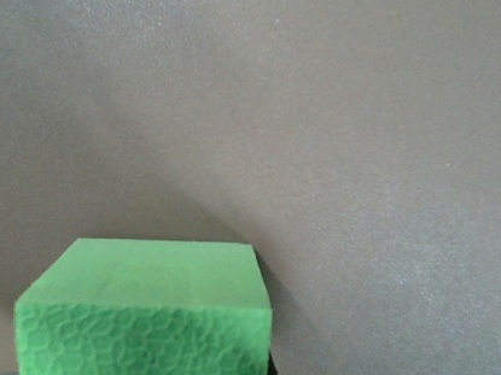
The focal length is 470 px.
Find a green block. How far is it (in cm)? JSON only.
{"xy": [141, 334], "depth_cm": 10.6}
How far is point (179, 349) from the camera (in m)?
0.106
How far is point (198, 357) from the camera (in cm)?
10.6
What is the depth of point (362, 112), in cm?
15.3
